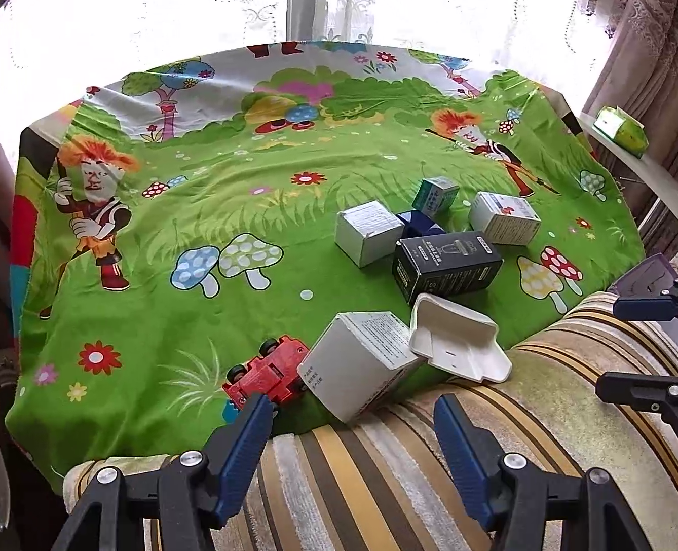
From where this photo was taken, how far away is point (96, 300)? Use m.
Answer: 0.203 meters
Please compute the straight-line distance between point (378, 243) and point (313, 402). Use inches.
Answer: 5.4 inches
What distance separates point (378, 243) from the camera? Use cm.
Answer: 25.7 centimeters
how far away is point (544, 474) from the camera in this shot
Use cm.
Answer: 5.5 centimeters
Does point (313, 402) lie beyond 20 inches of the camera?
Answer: no
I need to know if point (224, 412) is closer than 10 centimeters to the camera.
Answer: no
